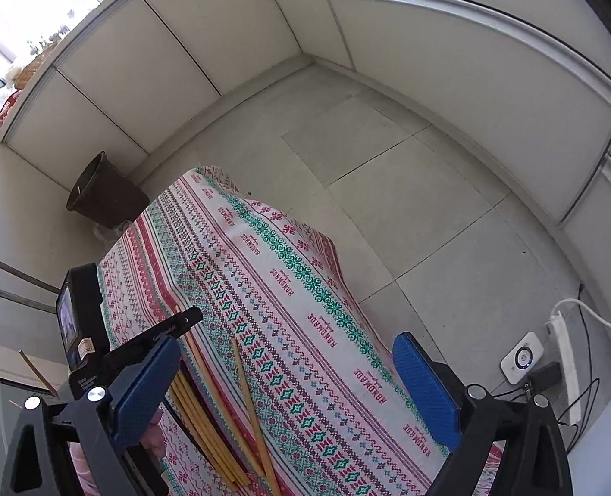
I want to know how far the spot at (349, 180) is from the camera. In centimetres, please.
64.7 cm
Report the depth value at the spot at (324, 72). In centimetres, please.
94.2 cm
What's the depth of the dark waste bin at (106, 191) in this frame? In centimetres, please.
73.4 cm
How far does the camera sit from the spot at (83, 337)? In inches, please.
5.4 in
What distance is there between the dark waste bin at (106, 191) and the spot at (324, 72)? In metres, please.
0.975 m
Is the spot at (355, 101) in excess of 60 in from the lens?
no
